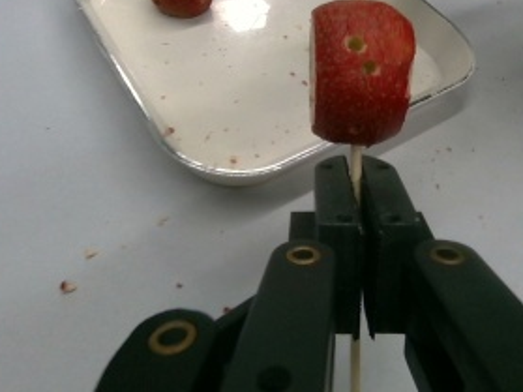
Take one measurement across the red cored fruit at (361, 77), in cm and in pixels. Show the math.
Real span ≈ 2.5 cm
Edges: (359, 143), (364, 0)
Span in pixels = √((364 − 359)² + (143 − 0)²) = 143 px
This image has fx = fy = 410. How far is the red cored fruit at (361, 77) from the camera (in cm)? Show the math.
Distance from the camera = focal length × real span ÷ span in pixels = 410 × 2.5 ÷ 143 = 7.2 cm
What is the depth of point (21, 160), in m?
0.135
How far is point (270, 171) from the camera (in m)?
0.130
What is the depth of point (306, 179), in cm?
15.2
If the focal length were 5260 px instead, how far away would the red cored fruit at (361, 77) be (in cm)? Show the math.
Distance from the camera = focal length × real span ÷ span in pixels = 5260 × 2.5 ÷ 143 = 92.0 cm
